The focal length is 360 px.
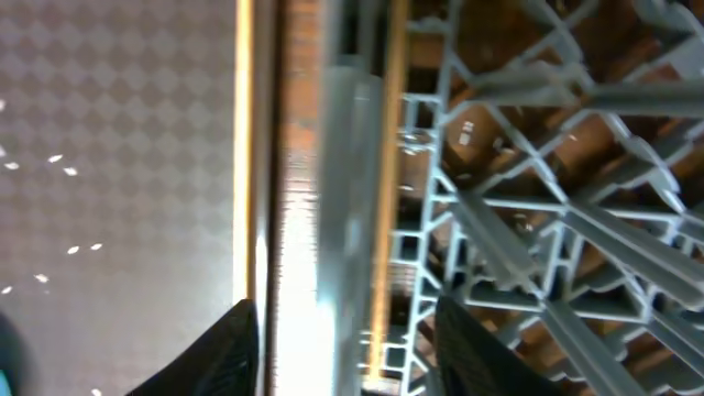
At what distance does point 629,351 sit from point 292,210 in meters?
0.21

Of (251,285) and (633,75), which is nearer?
(633,75)

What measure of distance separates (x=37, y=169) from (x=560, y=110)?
287mm

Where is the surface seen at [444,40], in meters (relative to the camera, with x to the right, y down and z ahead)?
(0.045, -0.072, 0.164)

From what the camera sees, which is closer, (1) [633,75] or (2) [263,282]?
(1) [633,75]

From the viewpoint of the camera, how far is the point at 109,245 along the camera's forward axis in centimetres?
21.6

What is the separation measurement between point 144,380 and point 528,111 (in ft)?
0.95

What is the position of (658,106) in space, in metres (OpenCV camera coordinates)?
(0.108, -0.031, 0.124)

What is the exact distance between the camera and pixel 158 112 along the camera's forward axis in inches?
7.53

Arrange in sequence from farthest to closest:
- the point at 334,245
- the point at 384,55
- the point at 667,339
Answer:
the point at 667,339
the point at 384,55
the point at 334,245

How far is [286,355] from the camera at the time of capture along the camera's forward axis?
8.85 inches

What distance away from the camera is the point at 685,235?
6.55 inches

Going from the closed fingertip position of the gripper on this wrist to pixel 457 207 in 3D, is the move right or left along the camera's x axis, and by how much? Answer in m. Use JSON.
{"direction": "right", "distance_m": 0.053}

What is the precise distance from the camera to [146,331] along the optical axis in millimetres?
230

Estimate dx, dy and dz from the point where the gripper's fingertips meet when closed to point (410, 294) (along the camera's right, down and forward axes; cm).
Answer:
(3.5, 2.0, 10.4)

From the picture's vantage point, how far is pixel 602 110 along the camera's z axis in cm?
15.1

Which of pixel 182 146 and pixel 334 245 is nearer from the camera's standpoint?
pixel 334 245

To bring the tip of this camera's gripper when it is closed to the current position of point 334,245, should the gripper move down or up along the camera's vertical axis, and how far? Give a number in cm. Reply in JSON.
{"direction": "up", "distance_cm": 2.1}

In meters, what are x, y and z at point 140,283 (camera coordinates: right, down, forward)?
(-0.129, 0.054, 0.220)

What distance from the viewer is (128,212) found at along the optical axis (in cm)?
20.9

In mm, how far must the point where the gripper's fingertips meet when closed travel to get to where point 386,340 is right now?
116

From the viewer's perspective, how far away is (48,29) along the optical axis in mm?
186

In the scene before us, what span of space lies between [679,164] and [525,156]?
76mm

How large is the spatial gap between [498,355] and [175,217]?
192 mm

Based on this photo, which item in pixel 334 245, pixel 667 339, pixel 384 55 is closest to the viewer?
pixel 334 245

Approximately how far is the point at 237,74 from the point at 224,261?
0.347 feet

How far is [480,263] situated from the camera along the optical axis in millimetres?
186
